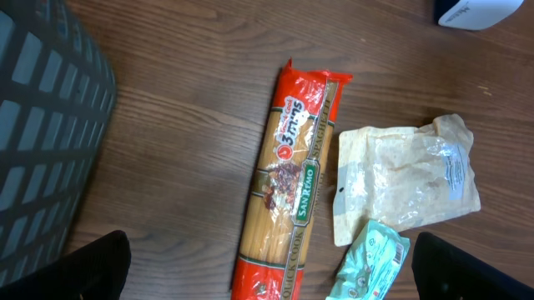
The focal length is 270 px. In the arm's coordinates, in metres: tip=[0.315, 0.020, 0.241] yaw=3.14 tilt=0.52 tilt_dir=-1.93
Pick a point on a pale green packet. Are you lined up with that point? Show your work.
Pale green packet: at (377, 253)
Spot straight below the gripper: (228, 183)
Offset right in the picture ≈ 0.187 m
Offset up in the picture ≈ -0.089 m
Picture right, in the arm's axes = (cos(yaw), sin(yaw)) = (cos(3.14), sin(3.14)) = (-1.000, 0.002)
Picture up, in the arm's axes = (-sin(yaw), cos(yaw)) = (-0.002, -1.000)
Move = offset right * picture right + offset up * picture up = 0.187 * (-1.000, 0.002) + (-0.089) * (-0.002, -1.000) = (-0.187, 0.089) m
New position = tip + move = (0.315, 0.020) + (-0.187, 0.089) = (0.128, 0.109) m
Length of the move = sqrt((-0.187)^2 + 0.089^2) = 0.207 m
Lined up (within 0.02 m)? 0.207 >= 0.02, so no
